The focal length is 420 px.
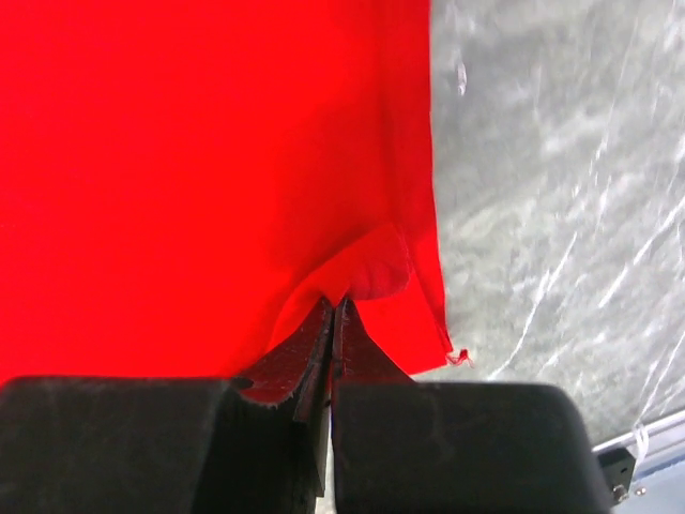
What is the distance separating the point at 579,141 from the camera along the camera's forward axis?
17.4cm

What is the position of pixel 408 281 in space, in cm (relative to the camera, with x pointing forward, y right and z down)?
(18.4, 2.5, 1.1)

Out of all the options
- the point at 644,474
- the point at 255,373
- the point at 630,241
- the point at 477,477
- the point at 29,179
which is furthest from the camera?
the point at 644,474

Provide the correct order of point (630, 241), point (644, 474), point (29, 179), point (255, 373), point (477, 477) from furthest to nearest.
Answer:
1. point (644, 474)
2. point (630, 241)
3. point (29, 179)
4. point (255, 373)
5. point (477, 477)

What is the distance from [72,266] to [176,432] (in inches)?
5.78

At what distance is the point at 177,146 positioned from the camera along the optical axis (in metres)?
0.136

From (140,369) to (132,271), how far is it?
48mm

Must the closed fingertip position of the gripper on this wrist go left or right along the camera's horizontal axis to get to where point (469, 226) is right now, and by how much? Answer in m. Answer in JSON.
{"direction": "right", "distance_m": 0.056}

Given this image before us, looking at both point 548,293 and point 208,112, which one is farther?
point 548,293

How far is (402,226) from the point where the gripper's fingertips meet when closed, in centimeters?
4.6

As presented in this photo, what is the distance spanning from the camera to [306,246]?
0.167 metres

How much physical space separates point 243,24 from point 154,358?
0.438 ft

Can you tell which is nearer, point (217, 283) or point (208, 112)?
point (208, 112)

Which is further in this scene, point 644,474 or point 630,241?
point 644,474

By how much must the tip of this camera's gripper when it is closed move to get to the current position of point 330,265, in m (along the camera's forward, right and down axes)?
(0.022, -0.003, -0.014)

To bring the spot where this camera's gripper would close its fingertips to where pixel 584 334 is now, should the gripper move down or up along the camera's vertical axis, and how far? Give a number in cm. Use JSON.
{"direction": "down", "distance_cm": 2.7}

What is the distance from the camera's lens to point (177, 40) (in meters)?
0.121

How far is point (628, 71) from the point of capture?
164mm

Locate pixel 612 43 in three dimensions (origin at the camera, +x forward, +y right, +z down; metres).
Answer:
(0.157, 0.099, -0.080)

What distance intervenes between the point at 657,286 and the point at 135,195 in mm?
266

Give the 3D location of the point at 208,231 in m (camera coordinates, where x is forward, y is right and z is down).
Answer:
(0.155, -0.052, -0.008)

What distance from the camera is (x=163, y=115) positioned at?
0.130 metres

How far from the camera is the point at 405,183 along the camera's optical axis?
0.534 feet

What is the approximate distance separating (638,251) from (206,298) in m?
0.214

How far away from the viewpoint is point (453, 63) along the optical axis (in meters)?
0.146

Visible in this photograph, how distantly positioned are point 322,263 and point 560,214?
0.364 ft

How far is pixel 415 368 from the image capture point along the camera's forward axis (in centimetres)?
21.5
